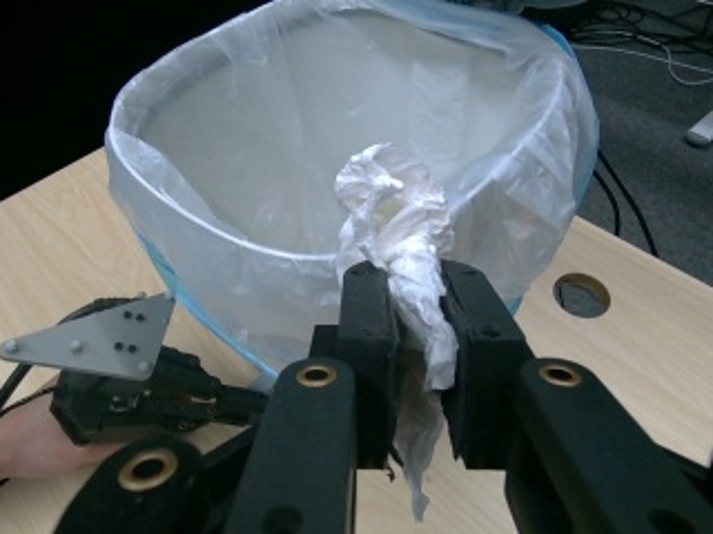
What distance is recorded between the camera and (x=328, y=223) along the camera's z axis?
0.395 metres

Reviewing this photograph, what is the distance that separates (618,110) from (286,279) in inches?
69.97

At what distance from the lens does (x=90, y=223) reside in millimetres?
529

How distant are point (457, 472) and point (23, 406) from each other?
0.300m

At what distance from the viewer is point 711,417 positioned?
362 millimetres

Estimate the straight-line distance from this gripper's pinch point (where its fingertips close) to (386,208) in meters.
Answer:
0.026

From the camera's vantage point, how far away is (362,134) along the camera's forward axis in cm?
35.7

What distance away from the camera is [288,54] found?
11.95 inches

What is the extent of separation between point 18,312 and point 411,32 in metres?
0.436

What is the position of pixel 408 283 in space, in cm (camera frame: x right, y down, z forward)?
(1.1, 0.3, 9.9)

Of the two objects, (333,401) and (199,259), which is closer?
(333,401)

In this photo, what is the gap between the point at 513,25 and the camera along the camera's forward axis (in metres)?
0.252

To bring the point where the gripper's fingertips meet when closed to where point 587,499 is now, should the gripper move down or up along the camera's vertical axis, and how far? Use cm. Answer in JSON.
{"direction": "down", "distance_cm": 1.9}

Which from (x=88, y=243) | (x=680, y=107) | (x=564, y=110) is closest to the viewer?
(x=564, y=110)

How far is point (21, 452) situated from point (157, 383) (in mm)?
99

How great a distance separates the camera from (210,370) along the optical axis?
0.414 m

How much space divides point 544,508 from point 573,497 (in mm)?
15

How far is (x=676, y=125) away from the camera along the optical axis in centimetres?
154.0

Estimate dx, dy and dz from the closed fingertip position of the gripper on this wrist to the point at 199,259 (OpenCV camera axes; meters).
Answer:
(-0.071, -0.009, 0.075)

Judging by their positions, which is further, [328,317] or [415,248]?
[328,317]

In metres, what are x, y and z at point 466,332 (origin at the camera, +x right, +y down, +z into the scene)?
(0.018, 0.011, 0.079)

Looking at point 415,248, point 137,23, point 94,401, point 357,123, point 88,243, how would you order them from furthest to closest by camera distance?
point 137,23, point 88,243, point 357,123, point 94,401, point 415,248

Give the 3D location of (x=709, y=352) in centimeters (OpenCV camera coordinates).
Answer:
(29.3, 7.1, 39.3)

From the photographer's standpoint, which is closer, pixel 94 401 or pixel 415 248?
pixel 415 248

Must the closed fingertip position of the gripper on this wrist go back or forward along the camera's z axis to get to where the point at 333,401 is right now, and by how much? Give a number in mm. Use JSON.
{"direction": "back", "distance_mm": 46}

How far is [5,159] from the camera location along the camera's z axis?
892 millimetres

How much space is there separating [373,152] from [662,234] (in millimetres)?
1409
